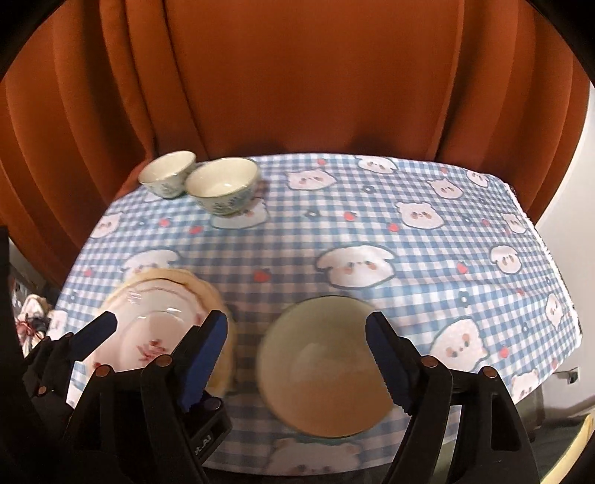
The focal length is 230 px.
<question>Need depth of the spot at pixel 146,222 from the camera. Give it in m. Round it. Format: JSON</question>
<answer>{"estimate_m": 0.38}</answer>
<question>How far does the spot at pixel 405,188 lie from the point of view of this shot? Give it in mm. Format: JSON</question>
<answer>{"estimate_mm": 439}</answer>
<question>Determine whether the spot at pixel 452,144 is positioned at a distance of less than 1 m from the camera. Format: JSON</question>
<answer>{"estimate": true}</answer>
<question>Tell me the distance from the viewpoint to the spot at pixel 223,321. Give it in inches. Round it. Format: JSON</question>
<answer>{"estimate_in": 4}</answer>
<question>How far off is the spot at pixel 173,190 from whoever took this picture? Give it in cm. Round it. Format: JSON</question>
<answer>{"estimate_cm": 38}</answer>
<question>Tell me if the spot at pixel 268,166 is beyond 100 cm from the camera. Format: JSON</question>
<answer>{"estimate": false}</answer>
